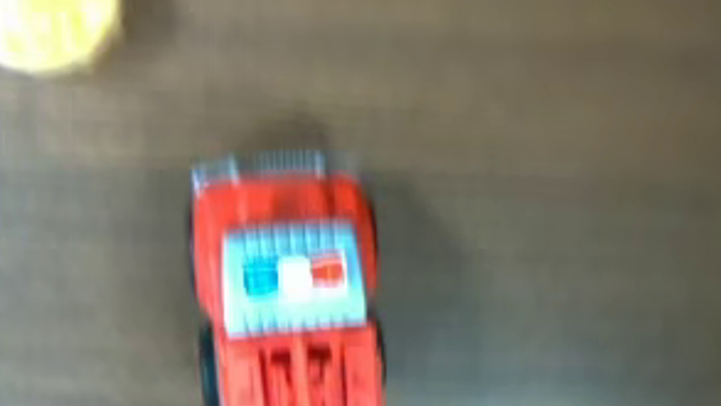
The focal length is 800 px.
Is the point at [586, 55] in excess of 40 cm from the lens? no
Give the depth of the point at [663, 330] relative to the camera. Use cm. 32.5
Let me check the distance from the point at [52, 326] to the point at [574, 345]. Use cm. 19.8
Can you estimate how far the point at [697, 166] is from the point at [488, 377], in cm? 12.4
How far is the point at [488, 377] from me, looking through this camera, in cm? 31.3
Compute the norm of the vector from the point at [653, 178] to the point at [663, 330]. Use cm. 6.4
